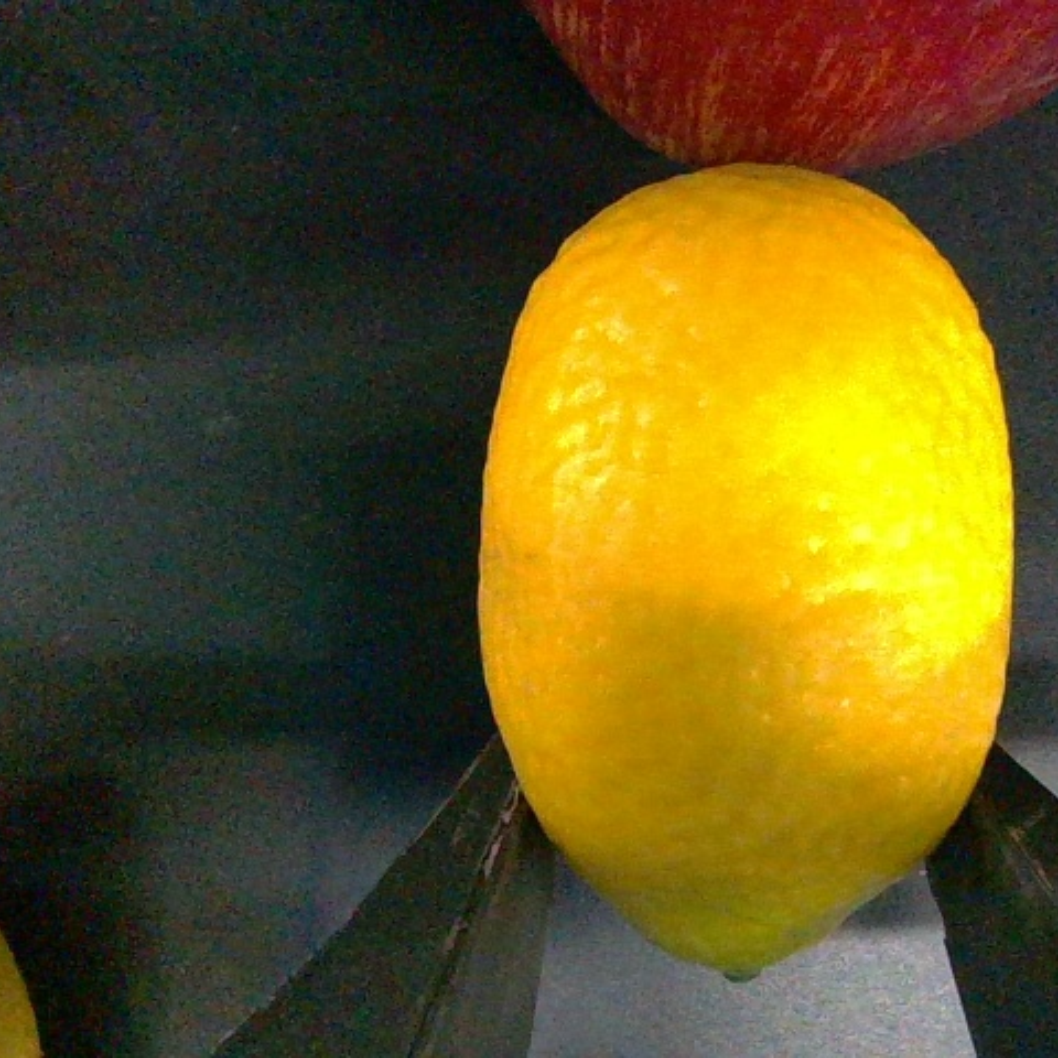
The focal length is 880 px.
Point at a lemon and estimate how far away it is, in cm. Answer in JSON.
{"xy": [748, 574], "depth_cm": 6.5}
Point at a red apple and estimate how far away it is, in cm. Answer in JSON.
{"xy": [836, 76], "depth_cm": 6.7}
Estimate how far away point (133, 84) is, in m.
0.11
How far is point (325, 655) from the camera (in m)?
0.11
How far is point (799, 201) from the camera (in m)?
0.07
